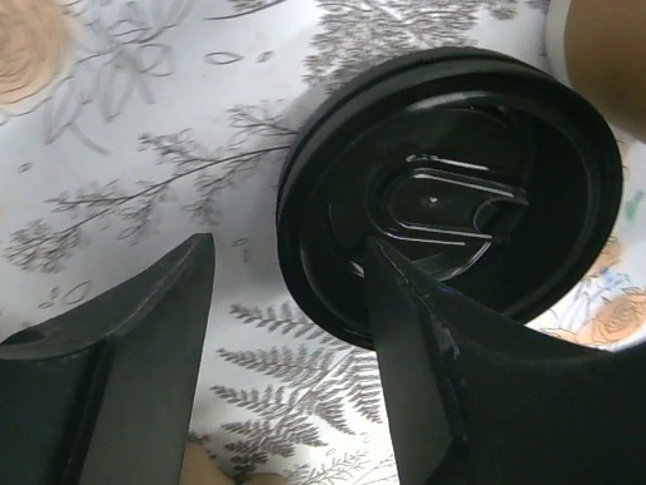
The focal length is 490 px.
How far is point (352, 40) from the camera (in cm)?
13.8
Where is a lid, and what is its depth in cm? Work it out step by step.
Location: (460, 156)
Opposite edges: (276, 219), (620, 161)
Span in pixels = √((620 − 276)² + (219 − 161)²) = 349 px
True span ≈ 9.4 cm
Depth = focal length × true span / span in pixels = 490 × 9.4 / 349 = 13.2 cm
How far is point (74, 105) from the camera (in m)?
0.131
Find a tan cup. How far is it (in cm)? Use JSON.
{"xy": [624, 34], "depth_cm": 11.1}
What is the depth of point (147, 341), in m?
0.084
